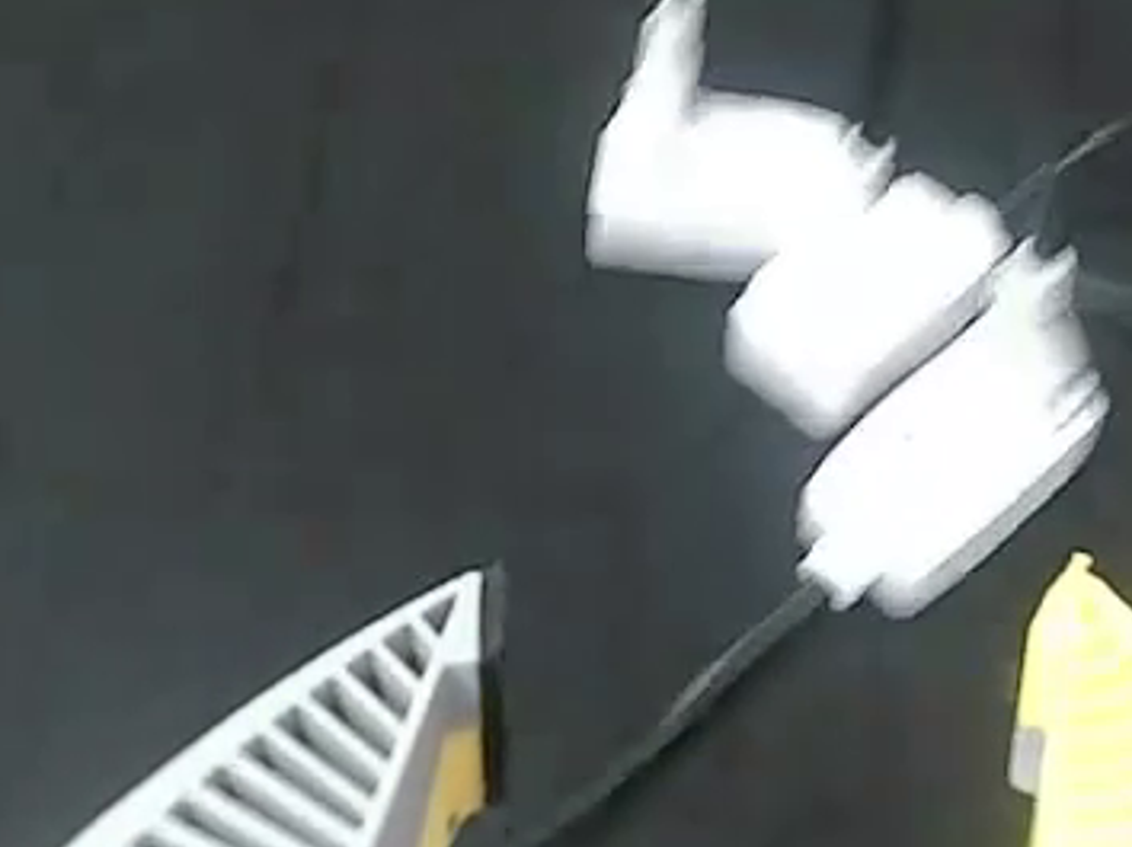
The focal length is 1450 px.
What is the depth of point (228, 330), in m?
0.29
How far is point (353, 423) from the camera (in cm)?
28.1
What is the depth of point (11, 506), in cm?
27.2
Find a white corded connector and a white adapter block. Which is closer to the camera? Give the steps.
White corded connector: pixel (711, 177), depth ≈ 29.5 cm
White adapter block: pixel (967, 449), depth ≈ 25.2 cm
Depths: 25.2 < 29.5
Closer: white adapter block
